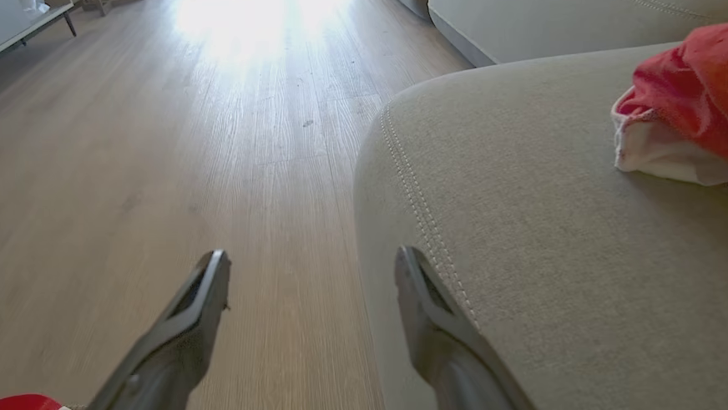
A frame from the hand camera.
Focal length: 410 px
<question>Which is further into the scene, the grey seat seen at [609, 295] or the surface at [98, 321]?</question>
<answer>the surface at [98, 321]</answer>
